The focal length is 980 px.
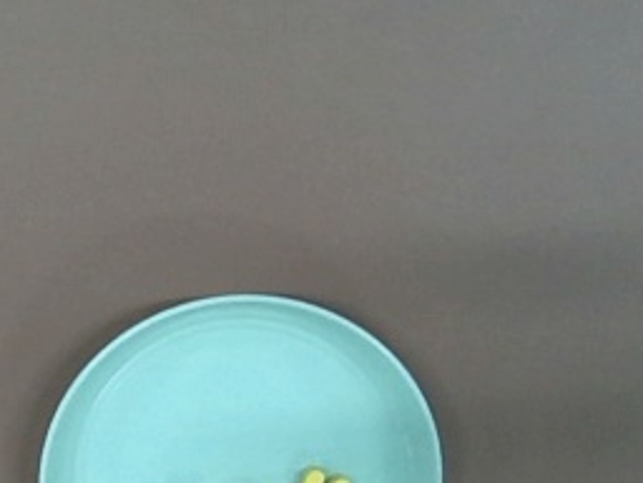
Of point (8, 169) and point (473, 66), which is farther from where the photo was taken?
point (473, 66)

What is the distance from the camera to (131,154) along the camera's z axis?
0.457 metres

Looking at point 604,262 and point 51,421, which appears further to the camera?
point 604,262

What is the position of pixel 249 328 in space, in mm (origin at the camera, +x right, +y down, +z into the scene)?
(-35, 42, 473)

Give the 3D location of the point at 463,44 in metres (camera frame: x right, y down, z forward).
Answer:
(0.063, -0.089, 0.480)

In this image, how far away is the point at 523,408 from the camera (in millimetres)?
514

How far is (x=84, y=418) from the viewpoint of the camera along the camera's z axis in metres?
0.460

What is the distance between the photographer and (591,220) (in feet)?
1.658

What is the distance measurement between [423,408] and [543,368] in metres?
0.073

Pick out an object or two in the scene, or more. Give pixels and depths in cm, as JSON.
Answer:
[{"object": "green plate", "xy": [242, 479], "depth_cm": 48.8}]

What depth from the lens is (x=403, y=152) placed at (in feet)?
1.582

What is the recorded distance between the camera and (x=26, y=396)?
1.524 feet

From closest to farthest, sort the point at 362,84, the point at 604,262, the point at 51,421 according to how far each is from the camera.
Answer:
1. the point at 51,421
2. the point at 362,84
3. the point at 604,262

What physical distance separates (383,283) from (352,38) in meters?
0.116

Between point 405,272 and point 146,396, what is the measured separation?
14.0 cm

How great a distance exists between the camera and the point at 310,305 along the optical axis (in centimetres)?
46.0

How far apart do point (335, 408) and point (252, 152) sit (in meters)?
0.134

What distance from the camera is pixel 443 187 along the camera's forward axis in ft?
1.603
